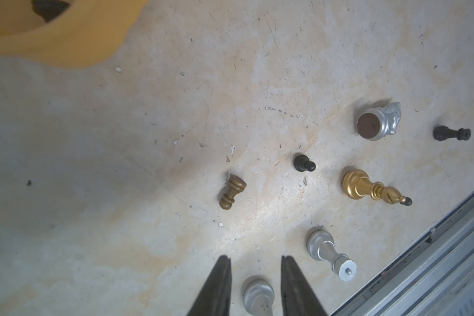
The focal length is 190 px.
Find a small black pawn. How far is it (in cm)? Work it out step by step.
Position in the image: (304, 164)
Opposite edges: (295, 157), (311, 171)
Size in the image = sqrt((311 - 295)^2 + (171 - 157)^2) = 21 px
True size: about 2.0 cm
Depth = focal length * true size / size in the image = 190 * 2.0 / 21 = 18.1 cm
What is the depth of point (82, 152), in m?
0.143
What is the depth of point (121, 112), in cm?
14.7
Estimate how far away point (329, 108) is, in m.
0.190
